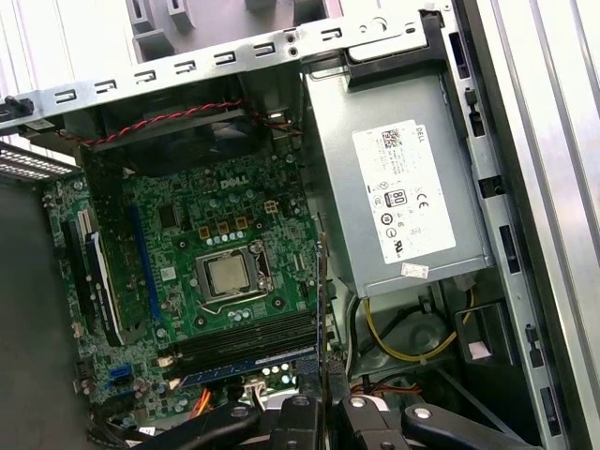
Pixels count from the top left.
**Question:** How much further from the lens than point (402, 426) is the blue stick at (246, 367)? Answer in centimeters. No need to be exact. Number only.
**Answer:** 24

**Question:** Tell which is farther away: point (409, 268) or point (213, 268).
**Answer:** point (213, 268)

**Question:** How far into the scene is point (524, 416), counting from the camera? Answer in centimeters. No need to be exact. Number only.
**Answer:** 22

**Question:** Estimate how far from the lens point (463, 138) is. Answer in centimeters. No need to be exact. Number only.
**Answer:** 21

